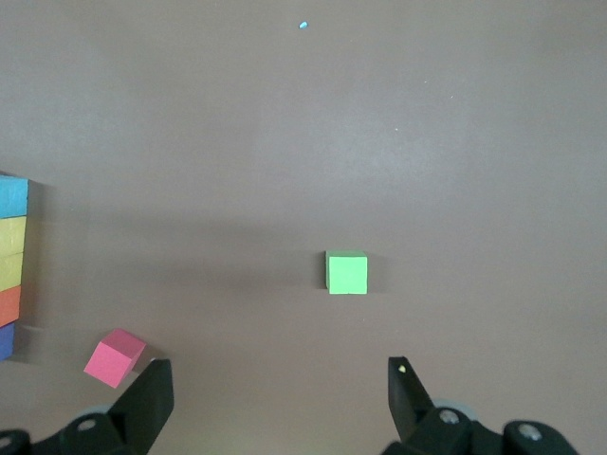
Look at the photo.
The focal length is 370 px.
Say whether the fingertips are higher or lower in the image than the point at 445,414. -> higher
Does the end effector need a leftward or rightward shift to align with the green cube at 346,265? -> right
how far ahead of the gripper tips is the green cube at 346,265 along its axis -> 15.8 inches
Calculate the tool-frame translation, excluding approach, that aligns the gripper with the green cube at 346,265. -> right: 3.1 inches; down: 1.7 inches
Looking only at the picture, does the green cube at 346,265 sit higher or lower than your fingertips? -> higher
